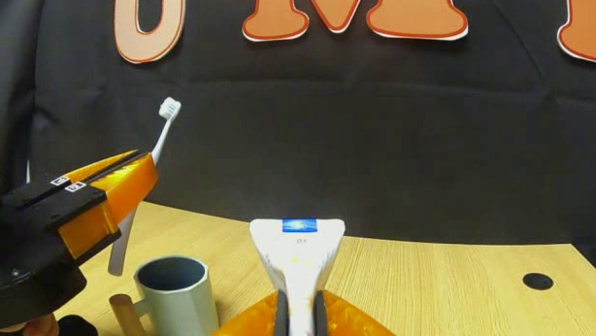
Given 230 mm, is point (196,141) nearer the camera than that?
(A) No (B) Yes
A
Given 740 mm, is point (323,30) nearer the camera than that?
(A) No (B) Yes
B
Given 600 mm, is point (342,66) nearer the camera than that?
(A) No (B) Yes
B
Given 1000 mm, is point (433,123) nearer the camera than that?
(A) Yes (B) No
A
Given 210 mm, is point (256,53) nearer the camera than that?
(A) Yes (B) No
B
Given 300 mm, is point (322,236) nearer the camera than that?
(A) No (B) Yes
B
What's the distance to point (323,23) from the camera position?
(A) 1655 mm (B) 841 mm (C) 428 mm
C
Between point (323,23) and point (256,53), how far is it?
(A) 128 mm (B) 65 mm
A
